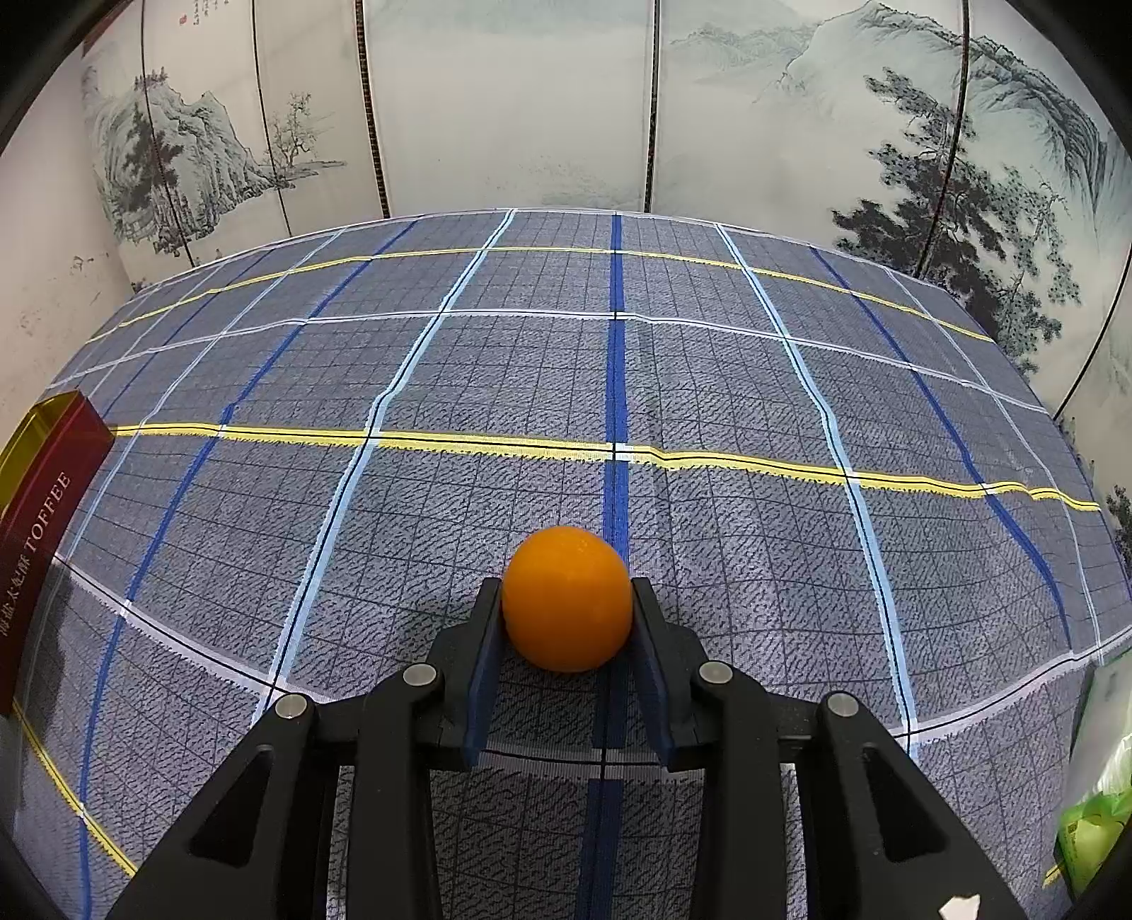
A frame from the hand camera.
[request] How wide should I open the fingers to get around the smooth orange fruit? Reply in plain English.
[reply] Something like 31 mm.
